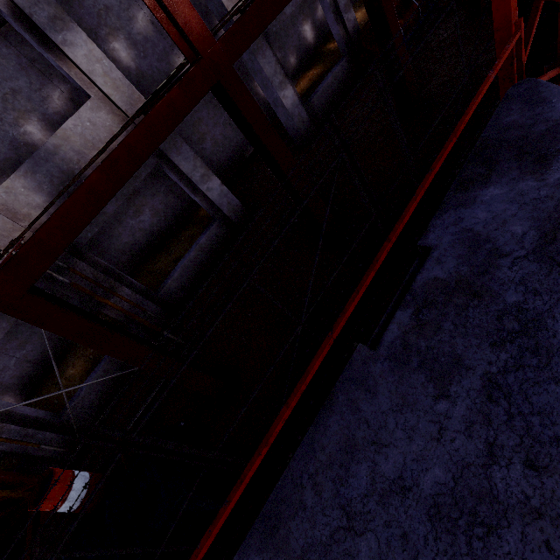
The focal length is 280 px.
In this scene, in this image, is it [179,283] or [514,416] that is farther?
[179,283]

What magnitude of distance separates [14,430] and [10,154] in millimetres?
7821

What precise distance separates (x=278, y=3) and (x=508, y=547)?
6179mm

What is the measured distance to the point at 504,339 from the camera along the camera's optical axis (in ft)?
4.77

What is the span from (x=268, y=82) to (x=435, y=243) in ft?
29.5

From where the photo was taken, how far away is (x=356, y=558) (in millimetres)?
1312

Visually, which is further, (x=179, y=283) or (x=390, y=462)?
(x=179, y=283)

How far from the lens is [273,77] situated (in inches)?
338

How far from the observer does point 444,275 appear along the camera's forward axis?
183 centimetres

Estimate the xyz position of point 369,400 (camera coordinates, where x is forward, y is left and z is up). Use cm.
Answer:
(167, -54, -72)

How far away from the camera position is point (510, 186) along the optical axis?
1913 mm

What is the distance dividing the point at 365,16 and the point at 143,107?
1556 centimetres

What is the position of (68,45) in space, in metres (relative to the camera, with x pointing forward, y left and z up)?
(5.74, 4.33, 4.80)

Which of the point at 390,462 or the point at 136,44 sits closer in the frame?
the point at 390,462

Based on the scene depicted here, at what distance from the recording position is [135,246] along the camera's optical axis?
11094mm

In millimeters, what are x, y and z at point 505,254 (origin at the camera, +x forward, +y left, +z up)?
(1687, -1357, 155)

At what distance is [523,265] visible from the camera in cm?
159

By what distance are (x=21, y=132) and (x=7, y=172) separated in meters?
1.29

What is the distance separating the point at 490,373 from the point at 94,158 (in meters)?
4.99

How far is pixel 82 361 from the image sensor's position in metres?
9.65

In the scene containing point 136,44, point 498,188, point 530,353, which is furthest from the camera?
point 136,44

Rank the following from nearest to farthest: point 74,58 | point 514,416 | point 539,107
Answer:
point 514,416 < point 539,107 < point 74,58

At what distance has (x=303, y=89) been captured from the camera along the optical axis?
531 inches
